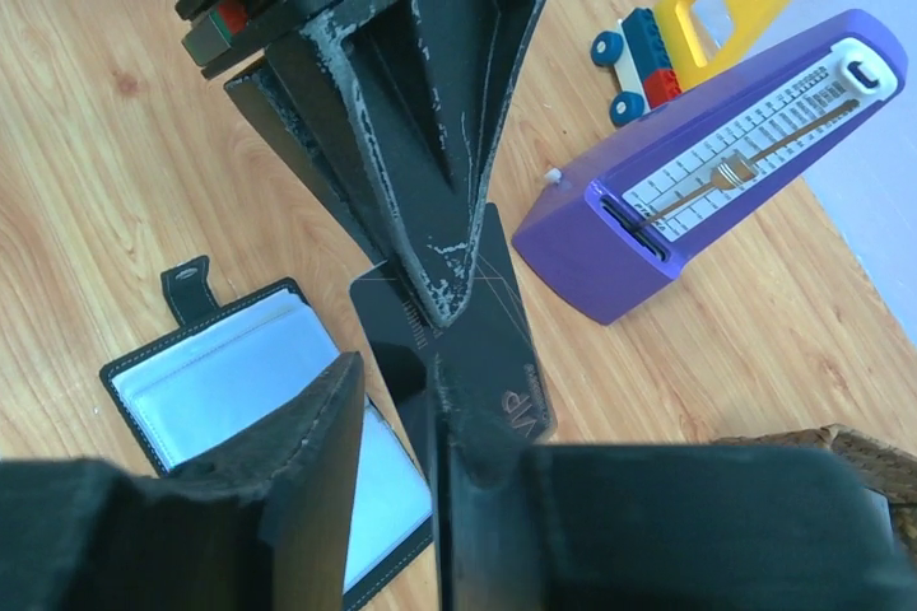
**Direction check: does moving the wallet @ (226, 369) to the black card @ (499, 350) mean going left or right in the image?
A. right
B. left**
A. right

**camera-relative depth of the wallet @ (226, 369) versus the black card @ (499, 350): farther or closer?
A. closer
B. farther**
B. farther

